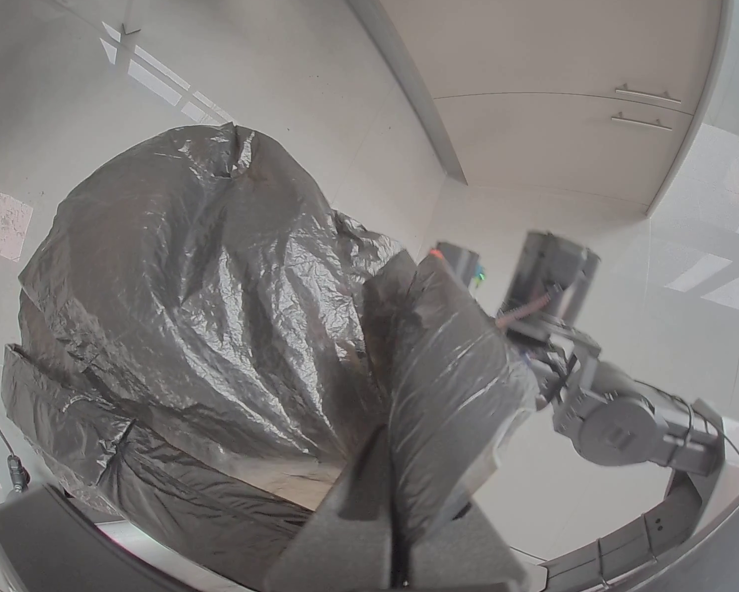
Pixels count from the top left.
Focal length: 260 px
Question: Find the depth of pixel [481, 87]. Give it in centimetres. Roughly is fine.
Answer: Looking through the camera, pixel [481, 87] is about 49 cm away.

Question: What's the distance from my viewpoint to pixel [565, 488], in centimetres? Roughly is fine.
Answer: Pixel [565, 488] is at a depth of 51 cm.

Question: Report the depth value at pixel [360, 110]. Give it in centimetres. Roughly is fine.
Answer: Pixel [360, 110] is at a depth of 57 cm.

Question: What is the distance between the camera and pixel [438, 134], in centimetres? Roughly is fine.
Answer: Pixel [438, 134] appears at a camera distance of 80 cm.

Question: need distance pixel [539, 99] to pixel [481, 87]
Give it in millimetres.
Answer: The real-world distance between pixel [539, 99] and pixel [481, 87] is approximately 147 mm.

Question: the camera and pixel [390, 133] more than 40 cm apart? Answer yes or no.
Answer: yes

